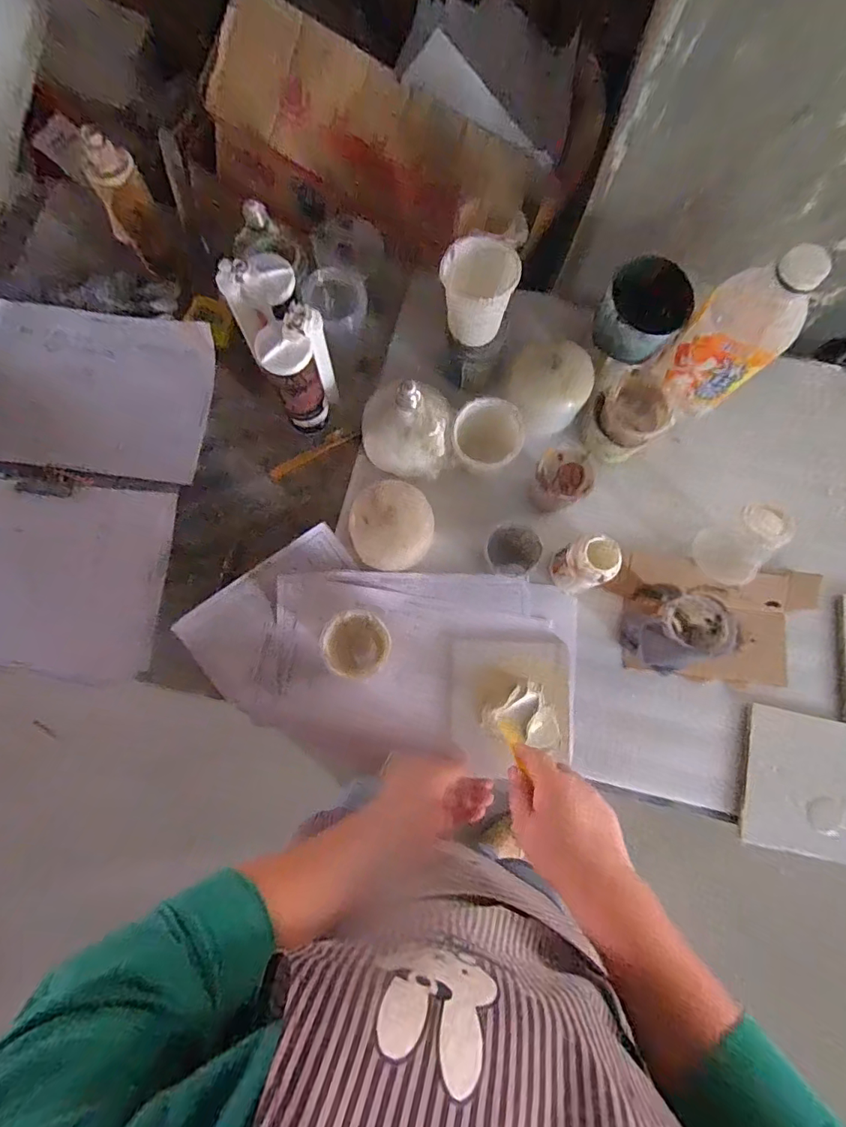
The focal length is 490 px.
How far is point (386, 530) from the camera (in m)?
0.523
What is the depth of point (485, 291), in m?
0.480
